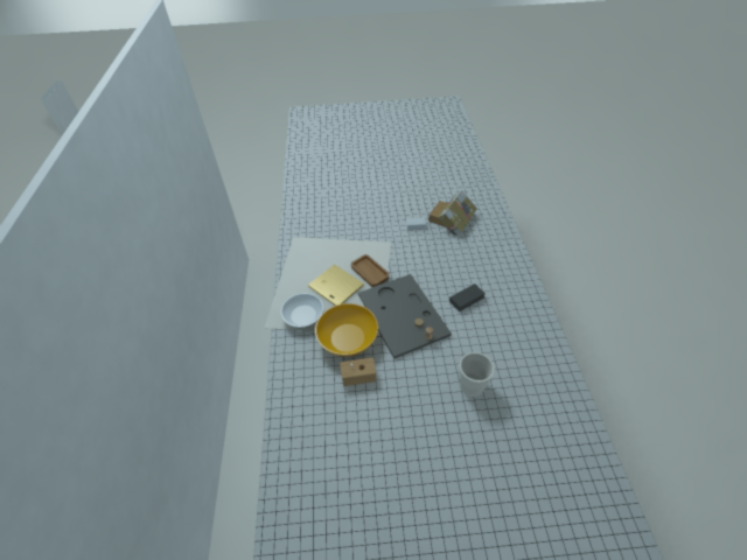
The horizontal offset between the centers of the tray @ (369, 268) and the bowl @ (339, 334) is 21.4cm.
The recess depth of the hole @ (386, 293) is 0.9cm.
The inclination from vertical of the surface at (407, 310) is 89 deg.
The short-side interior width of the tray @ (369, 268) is 4.5cm.
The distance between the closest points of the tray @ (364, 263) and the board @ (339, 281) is 1.0cm.
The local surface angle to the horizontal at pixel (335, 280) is 0 deg.
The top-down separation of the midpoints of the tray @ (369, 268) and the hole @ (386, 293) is 9.0cm.
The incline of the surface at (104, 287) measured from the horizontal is 90 deg.
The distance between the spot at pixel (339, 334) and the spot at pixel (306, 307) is 11.8cm.
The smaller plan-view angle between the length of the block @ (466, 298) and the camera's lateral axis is 32 deg.
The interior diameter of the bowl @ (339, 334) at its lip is 13.8cm.
